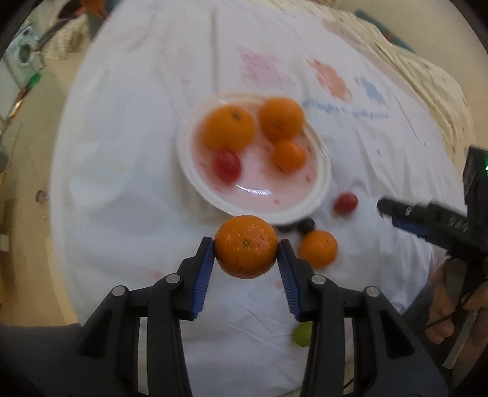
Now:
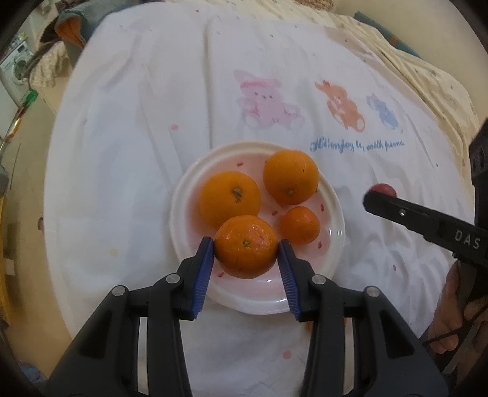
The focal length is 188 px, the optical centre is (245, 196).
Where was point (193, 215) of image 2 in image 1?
[198, 140]
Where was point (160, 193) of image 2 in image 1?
[170, 125]
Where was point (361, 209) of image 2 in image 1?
[346, 158]
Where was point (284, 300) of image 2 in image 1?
[276, 216]
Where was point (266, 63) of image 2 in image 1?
[264, 43]
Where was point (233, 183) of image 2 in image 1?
[234, 110]
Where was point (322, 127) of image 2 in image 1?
[311, 92]
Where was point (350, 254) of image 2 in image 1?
[337, 193]
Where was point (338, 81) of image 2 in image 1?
[329, 62]
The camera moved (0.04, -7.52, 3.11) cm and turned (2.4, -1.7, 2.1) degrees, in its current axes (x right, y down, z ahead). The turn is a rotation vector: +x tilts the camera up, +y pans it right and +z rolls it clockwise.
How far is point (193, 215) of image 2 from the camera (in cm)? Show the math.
In image 1: (198, 140)
Lens distortion: small
Corrected for the turn = (198, 140) rotated by (-2.4, 1.7, -2.1) degrees = (203, 150)
Disparity in y = 150 - 215 = -65 px
Pixels from centre = 150 - 196 = -46 px
Depth = (focal length * move down - pixels from centre * move ahead) / disparity = (188 * (-7.52) - (-46) * 3.11) / (-65) = (-1413.76 - (-143.06)) / (-65) = -1270.7 / (-65) = 19.5 cm
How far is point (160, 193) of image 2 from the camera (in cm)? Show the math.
In image 1: (170, 125)
Lens distortion: too large to triangulate
Depth: about 19.2 cm
